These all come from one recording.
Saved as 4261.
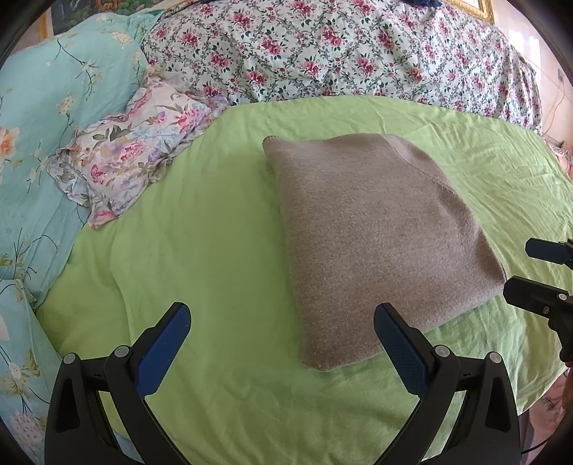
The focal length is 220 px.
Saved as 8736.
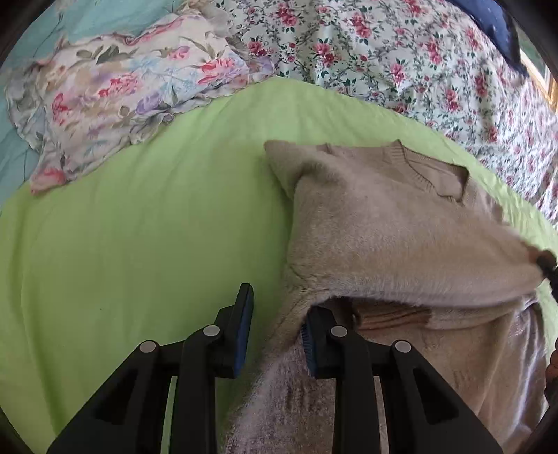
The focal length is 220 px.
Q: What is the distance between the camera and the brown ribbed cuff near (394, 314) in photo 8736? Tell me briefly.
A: Approximately 11.5 cm.
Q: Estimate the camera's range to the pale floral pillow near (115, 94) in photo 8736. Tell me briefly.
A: Approximately 17.1 cm.
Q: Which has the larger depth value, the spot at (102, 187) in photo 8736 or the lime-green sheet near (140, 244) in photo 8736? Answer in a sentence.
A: The spot at (102, 187) in photo 8736 is further.
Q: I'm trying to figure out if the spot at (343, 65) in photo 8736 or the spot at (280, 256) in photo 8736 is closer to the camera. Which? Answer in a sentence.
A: The spot at (280, 256) in photo 8736 is the nearer one.
